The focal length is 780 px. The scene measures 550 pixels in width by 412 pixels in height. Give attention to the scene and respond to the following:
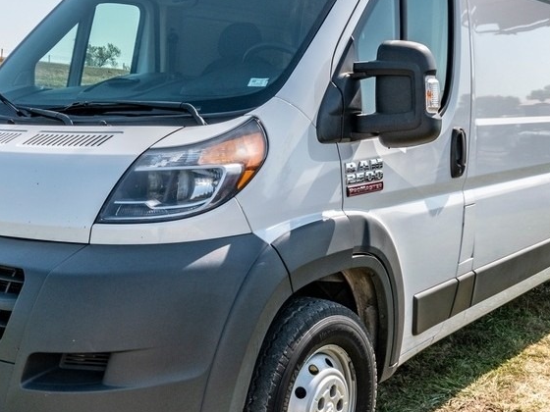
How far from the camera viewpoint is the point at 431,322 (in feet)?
12.9

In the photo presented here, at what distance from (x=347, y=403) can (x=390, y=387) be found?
4.64 ft

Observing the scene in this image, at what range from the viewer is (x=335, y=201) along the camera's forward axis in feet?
10.4

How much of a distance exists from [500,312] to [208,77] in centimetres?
415

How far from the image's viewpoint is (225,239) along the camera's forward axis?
2.72 metres

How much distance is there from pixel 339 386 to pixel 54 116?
160 cm

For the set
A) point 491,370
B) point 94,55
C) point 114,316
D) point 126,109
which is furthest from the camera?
point 491,370

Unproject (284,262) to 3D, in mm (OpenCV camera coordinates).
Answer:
(33, 204, 2848)

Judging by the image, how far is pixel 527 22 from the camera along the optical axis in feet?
15.8

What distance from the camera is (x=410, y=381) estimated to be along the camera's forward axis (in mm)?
4778

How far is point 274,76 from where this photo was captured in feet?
10.00

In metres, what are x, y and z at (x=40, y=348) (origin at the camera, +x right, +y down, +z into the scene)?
(-0.77, 0.47, 2.54)

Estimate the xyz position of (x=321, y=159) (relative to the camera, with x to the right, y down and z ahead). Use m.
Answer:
(0.18, -0.18, 3.10)

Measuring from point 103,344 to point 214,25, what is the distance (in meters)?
1.52

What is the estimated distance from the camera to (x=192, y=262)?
8.62ft

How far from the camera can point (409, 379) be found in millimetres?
4809

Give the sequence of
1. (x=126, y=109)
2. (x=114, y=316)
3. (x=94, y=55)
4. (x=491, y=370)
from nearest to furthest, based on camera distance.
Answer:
1. (x=114, y=316)
2. (x=126, y=109)
3. (x=94, y=55)
4. (x=491, y=370)

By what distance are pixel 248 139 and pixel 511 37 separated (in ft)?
7.85

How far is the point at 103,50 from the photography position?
12.4 feet

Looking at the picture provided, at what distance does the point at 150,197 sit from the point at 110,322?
1.47 ft

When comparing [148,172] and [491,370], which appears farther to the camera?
[491,370]

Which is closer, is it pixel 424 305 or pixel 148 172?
pixel 148 172

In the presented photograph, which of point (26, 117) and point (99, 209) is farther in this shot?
point (26, 117)
